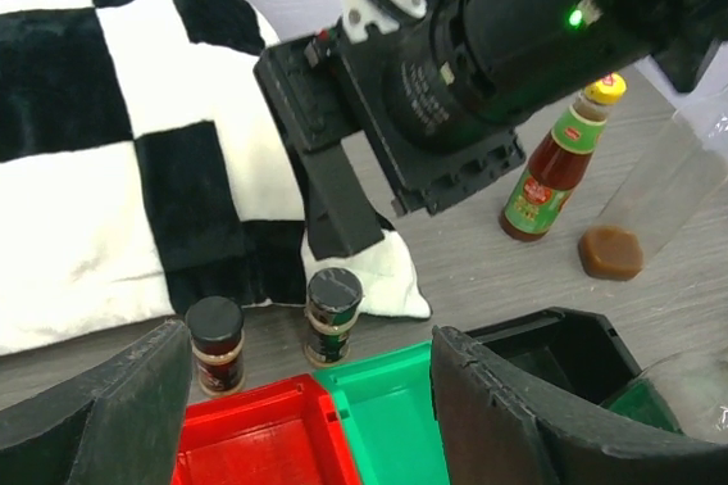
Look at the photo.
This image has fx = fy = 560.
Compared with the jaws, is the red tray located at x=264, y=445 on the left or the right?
left

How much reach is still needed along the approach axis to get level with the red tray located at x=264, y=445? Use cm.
9.5

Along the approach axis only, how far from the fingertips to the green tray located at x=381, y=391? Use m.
0.141

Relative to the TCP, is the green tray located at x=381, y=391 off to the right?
yep

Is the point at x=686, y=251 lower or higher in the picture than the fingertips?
higher

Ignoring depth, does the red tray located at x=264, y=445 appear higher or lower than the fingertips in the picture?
lower

